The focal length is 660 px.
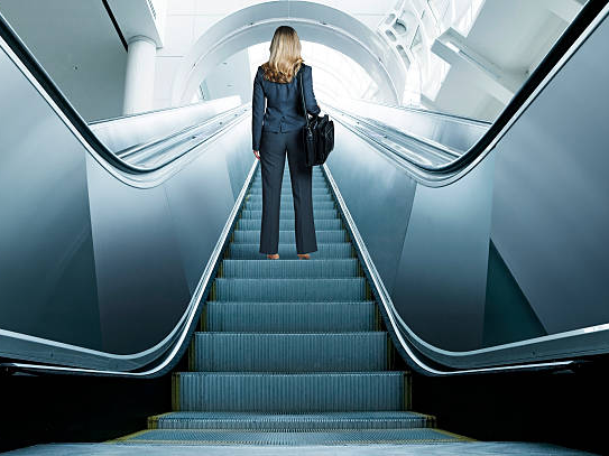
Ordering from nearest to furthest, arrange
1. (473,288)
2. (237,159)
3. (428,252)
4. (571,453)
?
(571,453) → (473,288) → (428,252) → (237,159)

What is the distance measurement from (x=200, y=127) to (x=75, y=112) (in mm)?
4095

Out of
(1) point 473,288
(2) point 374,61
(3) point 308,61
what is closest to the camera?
(1) point 473,288

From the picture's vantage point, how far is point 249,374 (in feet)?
12.5

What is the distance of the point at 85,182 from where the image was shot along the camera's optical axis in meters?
2.65

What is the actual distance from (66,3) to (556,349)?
10.6 metres

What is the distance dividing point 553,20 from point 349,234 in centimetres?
631

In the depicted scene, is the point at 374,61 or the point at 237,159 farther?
the point at 374,61

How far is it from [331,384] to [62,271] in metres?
1.88

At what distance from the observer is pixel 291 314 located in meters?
4.57

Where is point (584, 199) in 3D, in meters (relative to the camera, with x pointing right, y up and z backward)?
(0.91, 0.09, -2.14)

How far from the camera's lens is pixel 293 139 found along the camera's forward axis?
526cm

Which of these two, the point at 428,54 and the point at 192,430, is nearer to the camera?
the point at 192,430

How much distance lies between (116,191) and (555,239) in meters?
1.90

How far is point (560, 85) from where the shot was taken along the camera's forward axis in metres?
2.23

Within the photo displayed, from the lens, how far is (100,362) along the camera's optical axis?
270cm

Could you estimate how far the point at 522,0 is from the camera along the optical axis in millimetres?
9916

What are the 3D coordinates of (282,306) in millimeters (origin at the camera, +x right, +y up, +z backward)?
(-156, -546, -4581)

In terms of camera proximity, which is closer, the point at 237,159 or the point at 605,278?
the point at 605,278

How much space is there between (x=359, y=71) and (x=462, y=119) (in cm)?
2247

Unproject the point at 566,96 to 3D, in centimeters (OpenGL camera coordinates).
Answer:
(87, 44, -220)

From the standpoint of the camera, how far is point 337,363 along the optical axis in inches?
162

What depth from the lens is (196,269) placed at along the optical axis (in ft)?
15.3
